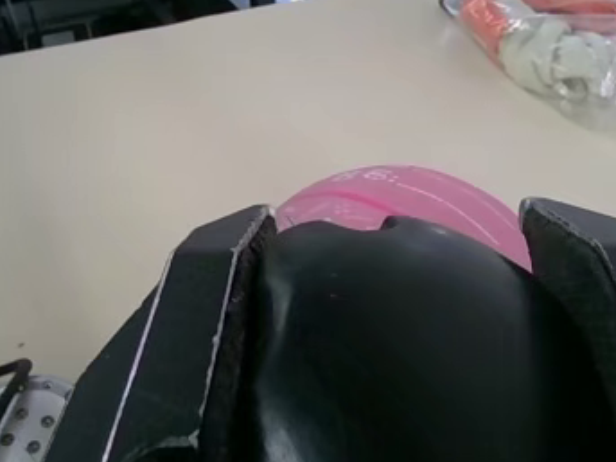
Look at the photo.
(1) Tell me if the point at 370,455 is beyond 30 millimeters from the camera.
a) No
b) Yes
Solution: b) Yes
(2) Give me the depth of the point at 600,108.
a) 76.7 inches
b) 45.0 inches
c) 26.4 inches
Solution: c) 26.4 inches
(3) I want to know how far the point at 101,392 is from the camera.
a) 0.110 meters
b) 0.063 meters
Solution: b) 0.063 meters
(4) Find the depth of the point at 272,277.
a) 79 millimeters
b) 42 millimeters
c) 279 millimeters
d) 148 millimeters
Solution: a) 79 millimeters
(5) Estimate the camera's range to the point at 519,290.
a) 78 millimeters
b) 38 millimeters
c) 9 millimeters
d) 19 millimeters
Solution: a) 78 millimeters
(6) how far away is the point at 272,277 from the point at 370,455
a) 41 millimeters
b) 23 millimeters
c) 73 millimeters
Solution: b) 23 millimeters
